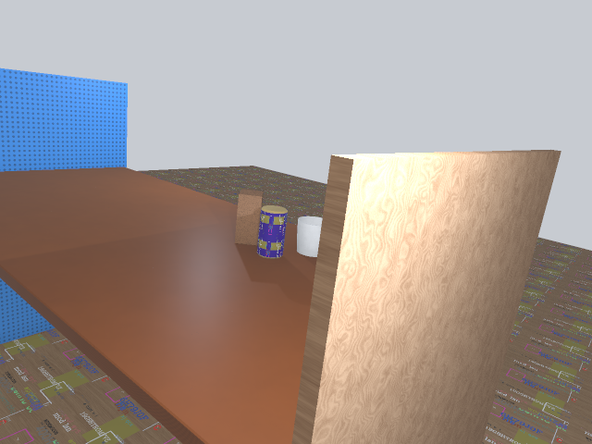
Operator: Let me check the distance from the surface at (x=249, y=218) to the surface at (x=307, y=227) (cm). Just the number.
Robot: 16
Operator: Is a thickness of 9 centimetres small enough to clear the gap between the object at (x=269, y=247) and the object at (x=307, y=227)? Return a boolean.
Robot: false
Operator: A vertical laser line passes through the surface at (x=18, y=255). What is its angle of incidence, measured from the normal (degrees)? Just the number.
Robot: 0
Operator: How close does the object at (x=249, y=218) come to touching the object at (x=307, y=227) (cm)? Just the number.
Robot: 10
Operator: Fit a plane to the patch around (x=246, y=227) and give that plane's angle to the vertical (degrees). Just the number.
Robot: 0
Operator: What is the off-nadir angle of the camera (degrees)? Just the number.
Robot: 75
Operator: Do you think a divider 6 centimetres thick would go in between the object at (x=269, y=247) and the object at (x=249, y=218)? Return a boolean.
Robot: false
